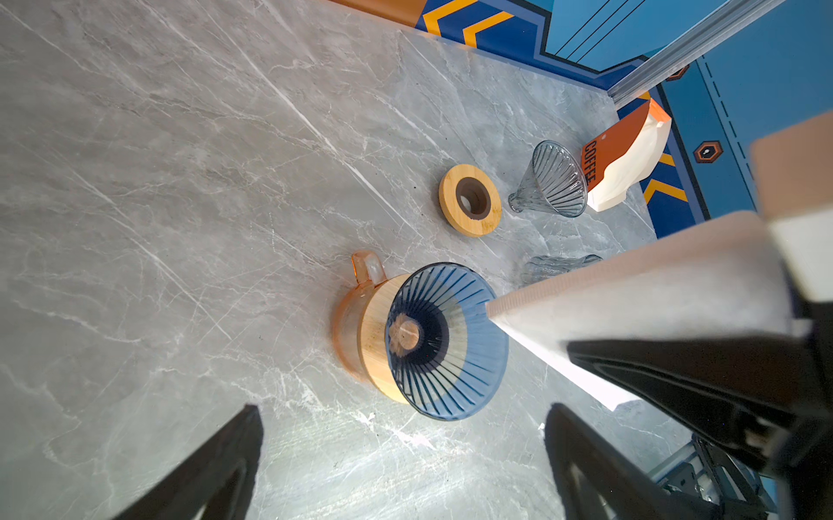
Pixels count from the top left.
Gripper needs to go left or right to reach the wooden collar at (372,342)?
left
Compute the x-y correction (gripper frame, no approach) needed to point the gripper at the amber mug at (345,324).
0.059 m left and 0.106 m down
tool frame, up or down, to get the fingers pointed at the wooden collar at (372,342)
down
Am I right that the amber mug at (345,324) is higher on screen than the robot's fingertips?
yes
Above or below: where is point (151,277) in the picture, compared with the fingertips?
above
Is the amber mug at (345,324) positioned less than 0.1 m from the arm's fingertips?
no
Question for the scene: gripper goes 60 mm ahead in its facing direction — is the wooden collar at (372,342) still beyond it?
yes
